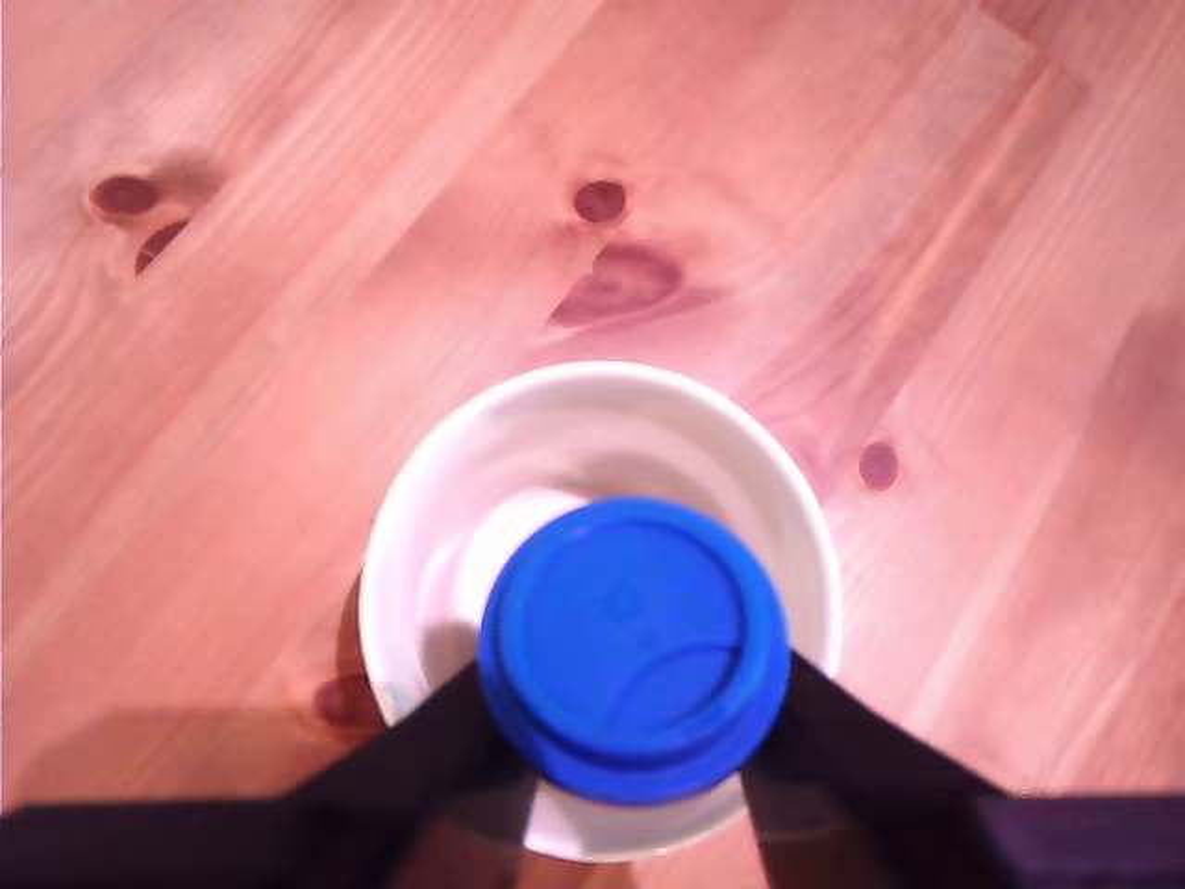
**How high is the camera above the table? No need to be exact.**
It's 221 mm up.

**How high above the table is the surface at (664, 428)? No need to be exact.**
Its height is 69 mm.

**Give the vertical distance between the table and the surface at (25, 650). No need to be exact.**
It's 0 mm up.

